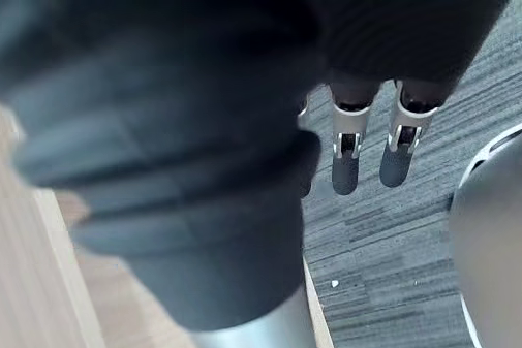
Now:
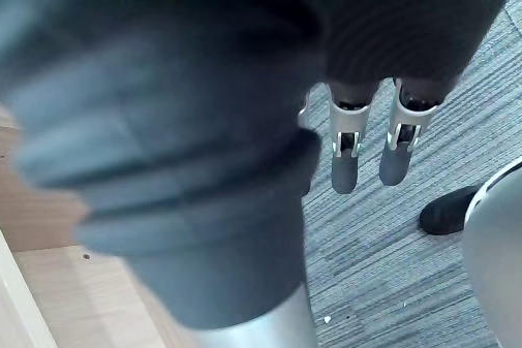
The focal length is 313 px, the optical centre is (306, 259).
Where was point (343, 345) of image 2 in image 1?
[345, 311]
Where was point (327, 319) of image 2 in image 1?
[334, 283]
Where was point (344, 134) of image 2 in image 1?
on the gripper
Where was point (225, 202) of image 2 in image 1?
on the gripper
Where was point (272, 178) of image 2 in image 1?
on the gripper
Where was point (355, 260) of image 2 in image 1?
[374, 230]
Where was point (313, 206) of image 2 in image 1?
hidden
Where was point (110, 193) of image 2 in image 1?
on the gripper
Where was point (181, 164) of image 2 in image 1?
on the gripper
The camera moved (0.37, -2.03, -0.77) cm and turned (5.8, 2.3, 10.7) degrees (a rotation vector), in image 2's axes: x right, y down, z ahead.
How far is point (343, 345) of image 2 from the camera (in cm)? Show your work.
In image 1: (345, 311)
Lens distortion: small
Without the rotation = (345, 311) rotated by (-5.8, -2.3, -10.7) degrees = (345, 337)
Shift in y = 337 − 345 = -8 px, too small to triangulate
Depth ≈ 68.7 cm
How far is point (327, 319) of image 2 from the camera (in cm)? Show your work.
In image 1: (334, 283)
Lens distortion: small
Without the rotation = (334, 283) rotated by (-5.8, -2.3, -10.7) degrees = (329, 310)
Shift in y = 310 − 319 = -9 px, too small to triangulate
Depth ≈ 69.3 cm
